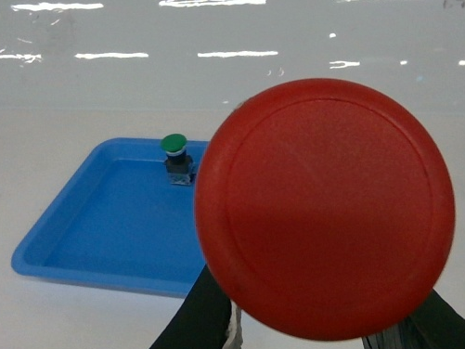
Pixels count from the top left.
With the gripper opened to 2 cm, will the round red plastic push-button fit between the fingers? No.
